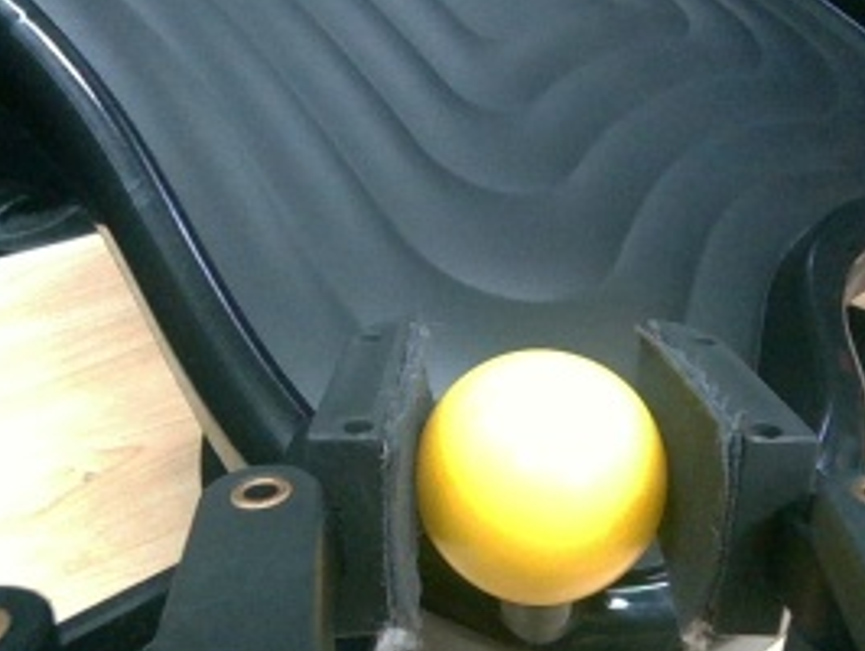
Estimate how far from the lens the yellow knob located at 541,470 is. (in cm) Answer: 7.8
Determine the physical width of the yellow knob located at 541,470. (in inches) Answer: 1.2
